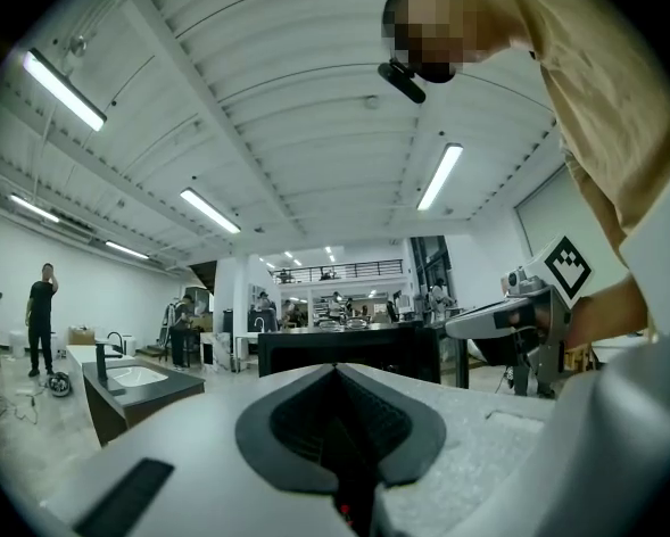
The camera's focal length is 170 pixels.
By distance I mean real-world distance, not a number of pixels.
Going straight from point column 342, row 277 to point column 357, row 284 covers 0.48 m.
distance from point column 484, row 193 to point column 386, row 155 is roughly 2.26 m
Of point column 453, row 205 and point column 294, row 290, the one farther from the camera is point column 294, row 290.
The camera depth at point column 386, row 155 is 1.94 m.
Of point column 342, row 277 and point column 484, row 193, the camera is farther from point column 342, row 277.
Looking at point column 357, row 284 and point column 387, row 213, the one further back is point column 357, row 284.
Point column 294, row 290 and point column 387, row 213 are 3.19 m apart.
